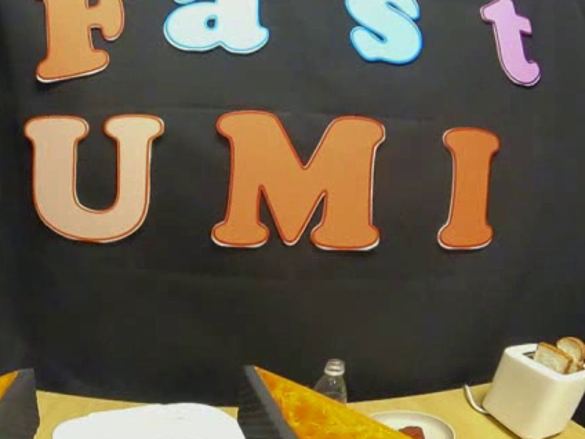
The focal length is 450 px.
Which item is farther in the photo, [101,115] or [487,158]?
[487,158]

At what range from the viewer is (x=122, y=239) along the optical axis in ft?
2.834

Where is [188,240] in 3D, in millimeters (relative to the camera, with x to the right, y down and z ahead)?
(-211, 50, 881)

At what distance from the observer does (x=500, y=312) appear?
101.3cm

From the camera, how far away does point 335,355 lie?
948mm

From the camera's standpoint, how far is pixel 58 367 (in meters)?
0.878

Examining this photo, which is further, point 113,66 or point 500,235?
point 500,235

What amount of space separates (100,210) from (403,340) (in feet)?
2.475

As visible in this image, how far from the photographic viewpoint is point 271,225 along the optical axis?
90.3cm

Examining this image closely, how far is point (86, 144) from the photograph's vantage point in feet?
2.737

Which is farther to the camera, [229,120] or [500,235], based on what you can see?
[500,235]

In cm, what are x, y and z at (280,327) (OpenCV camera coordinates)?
(-1.5, 26.0, 92.4)

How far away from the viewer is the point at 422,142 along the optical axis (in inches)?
37.38

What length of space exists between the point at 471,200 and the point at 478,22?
0.507 m

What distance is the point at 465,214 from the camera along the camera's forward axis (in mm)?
979

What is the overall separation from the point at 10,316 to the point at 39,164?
42.6cm

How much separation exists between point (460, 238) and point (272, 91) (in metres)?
0.559
